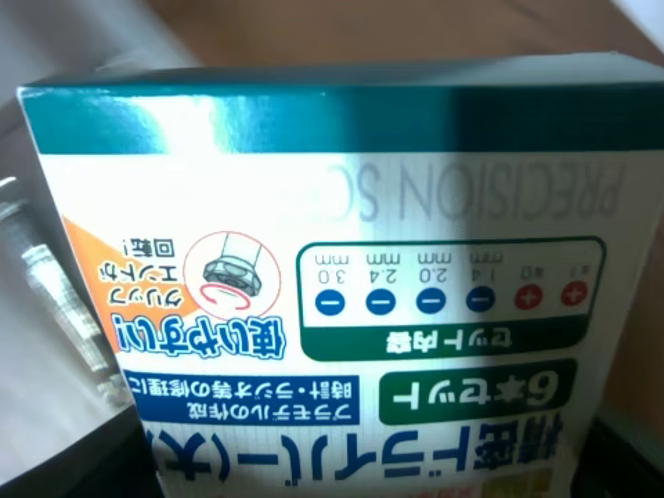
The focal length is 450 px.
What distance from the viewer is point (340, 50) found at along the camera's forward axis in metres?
0.344

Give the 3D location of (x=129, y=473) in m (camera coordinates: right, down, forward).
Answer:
(-0.030, 0.033, 0.068)

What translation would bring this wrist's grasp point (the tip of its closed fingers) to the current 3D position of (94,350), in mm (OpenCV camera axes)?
(-160, 32, 206)

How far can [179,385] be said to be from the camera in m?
0.065

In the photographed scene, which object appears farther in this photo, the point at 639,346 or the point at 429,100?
the point at 639,346

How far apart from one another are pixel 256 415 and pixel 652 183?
0.199ft

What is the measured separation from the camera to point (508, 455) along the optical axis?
6.8 centimetres

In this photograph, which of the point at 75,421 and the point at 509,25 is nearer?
the point at 75,421

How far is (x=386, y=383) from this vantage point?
0.062 m

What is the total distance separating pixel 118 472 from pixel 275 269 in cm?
3.8

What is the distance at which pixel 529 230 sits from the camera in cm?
5.3

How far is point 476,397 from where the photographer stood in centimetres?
6.3

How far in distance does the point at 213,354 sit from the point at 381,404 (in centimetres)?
2.4

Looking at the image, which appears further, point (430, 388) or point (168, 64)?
point (168, 64)

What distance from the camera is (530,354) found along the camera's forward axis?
60 mm

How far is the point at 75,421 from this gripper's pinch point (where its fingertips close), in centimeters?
27.1

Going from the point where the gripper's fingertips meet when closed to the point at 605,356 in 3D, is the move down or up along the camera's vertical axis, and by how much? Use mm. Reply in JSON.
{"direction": "up", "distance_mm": 19}

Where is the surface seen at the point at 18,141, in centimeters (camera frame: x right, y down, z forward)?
(-21.3, -7.3, 31.7)

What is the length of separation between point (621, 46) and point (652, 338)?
0.798 feet

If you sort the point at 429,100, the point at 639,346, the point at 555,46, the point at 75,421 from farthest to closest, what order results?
the point at 555,46
the point at 639,346
the point at 75,421
the point at 429,100

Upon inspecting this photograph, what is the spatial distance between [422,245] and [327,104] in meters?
0.020

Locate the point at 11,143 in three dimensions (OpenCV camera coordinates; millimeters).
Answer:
(-217, -72, 317)

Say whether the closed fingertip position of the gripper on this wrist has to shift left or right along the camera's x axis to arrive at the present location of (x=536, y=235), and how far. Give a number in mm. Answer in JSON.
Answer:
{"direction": "right", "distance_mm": 19}

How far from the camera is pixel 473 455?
0.067 m

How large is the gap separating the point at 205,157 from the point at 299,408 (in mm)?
37

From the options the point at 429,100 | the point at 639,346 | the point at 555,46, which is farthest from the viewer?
the point at 555,46

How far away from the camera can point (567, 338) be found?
6.0 centimetres
